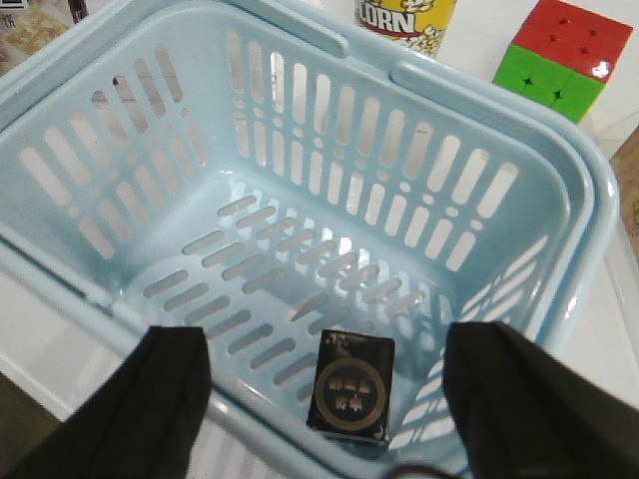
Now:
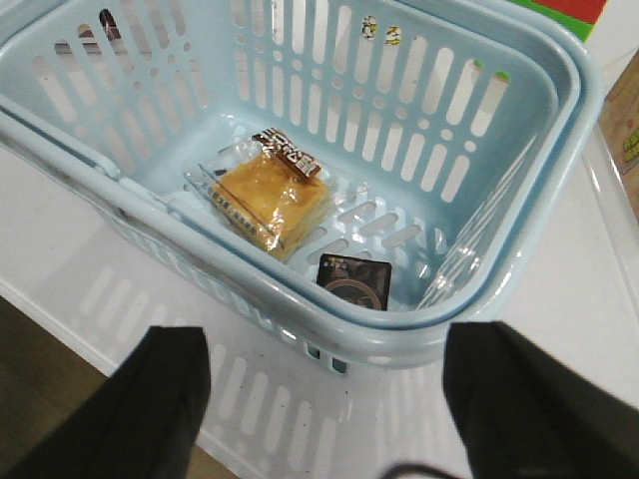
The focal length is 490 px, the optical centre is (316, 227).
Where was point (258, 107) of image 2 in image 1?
[258, 164]
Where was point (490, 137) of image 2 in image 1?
[498, 219]
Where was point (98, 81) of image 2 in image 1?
[92, 160]
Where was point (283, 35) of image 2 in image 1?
[283, 105]
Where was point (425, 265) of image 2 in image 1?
[430, 337]
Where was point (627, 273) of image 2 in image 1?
[636, 343]
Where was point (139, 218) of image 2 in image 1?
hidden
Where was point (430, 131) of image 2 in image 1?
[435, 206]
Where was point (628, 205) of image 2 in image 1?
[637, 267]
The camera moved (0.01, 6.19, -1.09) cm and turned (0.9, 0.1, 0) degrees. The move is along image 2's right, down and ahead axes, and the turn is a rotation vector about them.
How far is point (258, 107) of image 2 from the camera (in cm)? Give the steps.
In image 1: (258, 164)
Lens distortion: small
Corrected for the turn = (258, 164) rotated by (-0.9, -0.1, 0) degrees = (257, 172)
Disparity in y = 172 − 107 = 65 px
Pixels from centre = 172 − 227 = -55 px
Depth = (focal length × move down − pixels from centre × move ahead) / disparity = (490 × 6.19 − (-55) × (-1.09)) / 65 = (3033.1 − 59.95) / 65 = 2973.15 / 65 = 45.7 cm
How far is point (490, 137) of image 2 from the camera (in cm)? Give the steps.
In image 1: (498, 219)
Lens distortion: small
Corrected for the turn = (498, 219) rotated by (-0.9, -0.1, 0) degrees = (497, 227)
Disparity in y = 227 − 137 = 90 px
Pixels from centre = 227 − 227 = 0 px
Depth = (focal length × move down − pixels from centre × move ahead) / disparity = (490 × 6.19 − 0 × (-1.09)) / 90 = (3033.1 − 0) / 90 = 3033.1 / 90 = 33.7 cm
